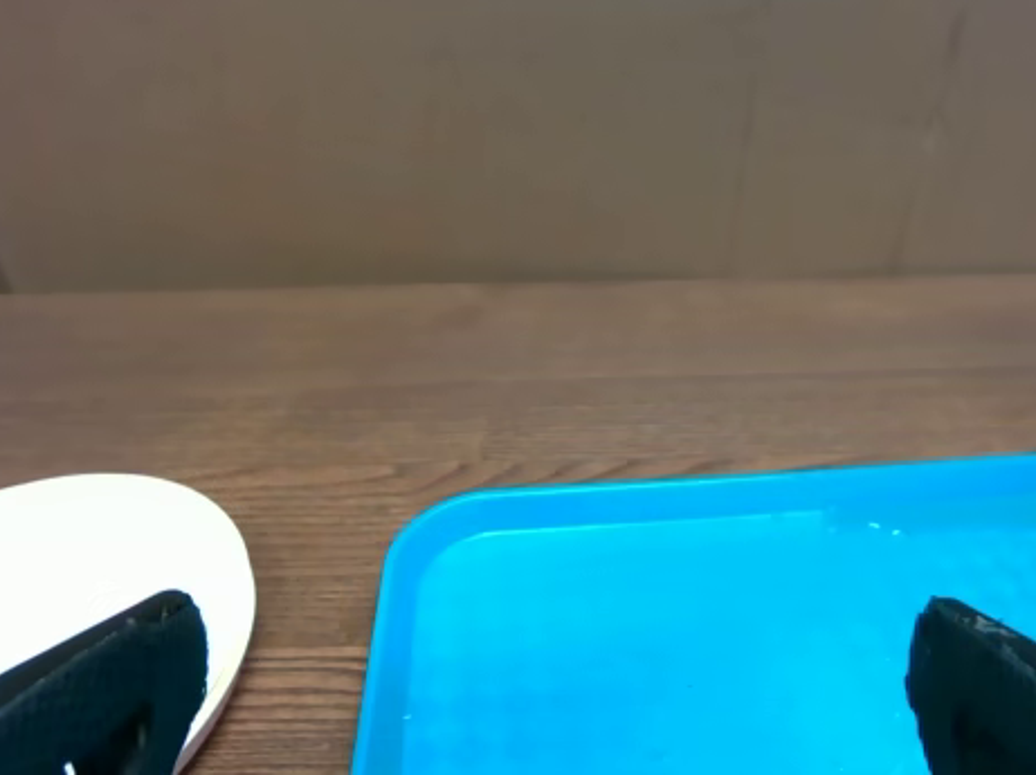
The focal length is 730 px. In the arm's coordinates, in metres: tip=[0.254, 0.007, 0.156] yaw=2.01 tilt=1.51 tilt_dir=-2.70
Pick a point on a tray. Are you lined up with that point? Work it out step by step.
Tray: at (637, 627)
Where the gripper would land if lowered vertically: below the picture
Offset right in the picture ~ 0.032 m
Offset up in the picture ~ 0.142 m
Picture right, in the arm's axes = (cos(yaw), sin(yaw)) = (cos(2.01), sin(2.01)) = (-0.425, 0.905)
Picture up, in the arm's axes = (-sin(yaw), cos(yaw)) = (-0.905, -0.425)
Move = offset right * picture right + offset up * picture up = 0.032 * (-0.425, 0.905) + 0.142 * (-0.905, -0.425) = (-0.142, -0.031) m
Target = tip + move = (0.254, 0.007) + (-0.142, -0.031) = (0.112, -0.024) m
Distance to move = sqrt((-0.142)**2 + (-0.031)**2) = 0.145 m
Lined up (within 0.02 m)? 0.145 >= 0.02, so no
